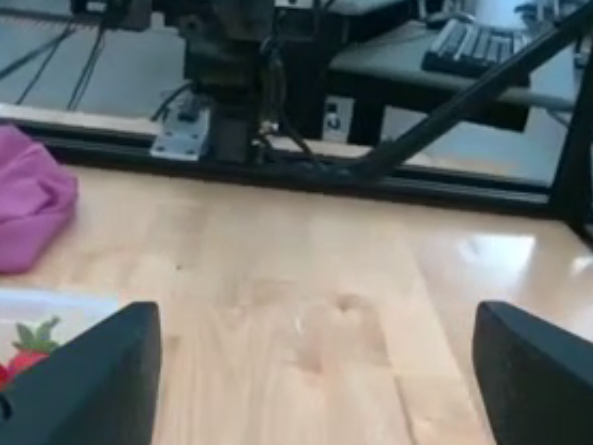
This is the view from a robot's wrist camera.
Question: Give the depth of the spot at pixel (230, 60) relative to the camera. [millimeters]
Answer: 671 millimeters or so.

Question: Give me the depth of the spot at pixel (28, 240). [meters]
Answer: The depth is 0.511 meters.

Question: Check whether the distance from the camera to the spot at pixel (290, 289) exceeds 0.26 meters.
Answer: yes

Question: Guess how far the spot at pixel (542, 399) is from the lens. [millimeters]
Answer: It's roughly 87 millimeters from the lens.

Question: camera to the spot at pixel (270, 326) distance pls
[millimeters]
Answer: Somewhere near 480 millimeters.

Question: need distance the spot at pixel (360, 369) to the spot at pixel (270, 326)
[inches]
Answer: Just about 2.8 inches.

